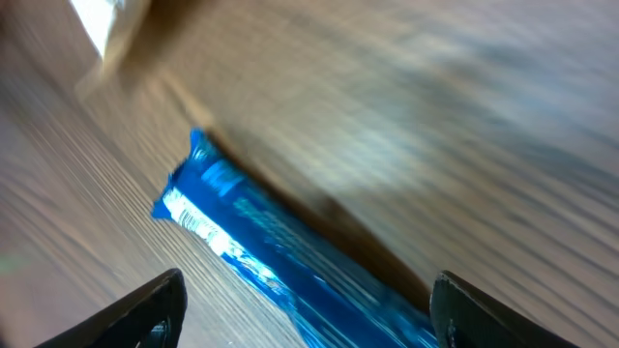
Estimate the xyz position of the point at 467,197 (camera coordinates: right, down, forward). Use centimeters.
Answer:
(7.5, 1.2, 14.5)

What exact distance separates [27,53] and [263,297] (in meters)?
0.273

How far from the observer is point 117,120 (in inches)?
8.89

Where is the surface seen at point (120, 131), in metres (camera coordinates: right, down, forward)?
(-0.135, -0.030, 0.227)

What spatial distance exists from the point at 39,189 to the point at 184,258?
0.548 feet

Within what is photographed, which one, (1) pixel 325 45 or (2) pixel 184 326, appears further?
(2) pixel 184 326

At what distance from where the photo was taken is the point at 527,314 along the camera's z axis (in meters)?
0.143

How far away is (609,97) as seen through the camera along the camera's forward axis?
121mm

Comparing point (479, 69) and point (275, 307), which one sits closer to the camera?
point (479, 69)

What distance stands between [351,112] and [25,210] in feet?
1.042

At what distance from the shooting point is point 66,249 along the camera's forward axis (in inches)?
10.72

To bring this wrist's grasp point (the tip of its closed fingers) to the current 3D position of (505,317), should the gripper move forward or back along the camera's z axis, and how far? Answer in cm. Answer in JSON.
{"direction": "back", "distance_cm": 3.1}

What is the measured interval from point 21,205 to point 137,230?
15.0cm

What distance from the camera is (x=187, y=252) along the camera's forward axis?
0.218m

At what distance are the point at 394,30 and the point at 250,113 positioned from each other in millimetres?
88

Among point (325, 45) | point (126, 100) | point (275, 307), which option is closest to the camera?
point (325, 45)

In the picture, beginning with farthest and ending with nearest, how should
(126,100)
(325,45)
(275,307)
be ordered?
(126,100) > (275,307) > (325,45)

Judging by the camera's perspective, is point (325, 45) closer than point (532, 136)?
No

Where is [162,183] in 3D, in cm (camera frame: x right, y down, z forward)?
(-10.1, 0.7, 21.8)

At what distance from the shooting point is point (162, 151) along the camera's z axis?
0.701 ft

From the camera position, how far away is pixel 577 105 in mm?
125

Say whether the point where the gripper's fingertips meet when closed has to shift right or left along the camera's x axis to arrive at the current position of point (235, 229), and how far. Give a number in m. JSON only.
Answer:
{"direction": "left", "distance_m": 0.036}

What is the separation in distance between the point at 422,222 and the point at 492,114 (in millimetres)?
59

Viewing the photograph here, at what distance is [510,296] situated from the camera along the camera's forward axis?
14.4cm

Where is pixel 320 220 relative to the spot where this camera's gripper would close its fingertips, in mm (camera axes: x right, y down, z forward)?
(8, -8, 81)

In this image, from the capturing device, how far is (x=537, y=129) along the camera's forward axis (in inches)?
5.18

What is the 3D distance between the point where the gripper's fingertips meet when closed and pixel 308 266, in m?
0.064
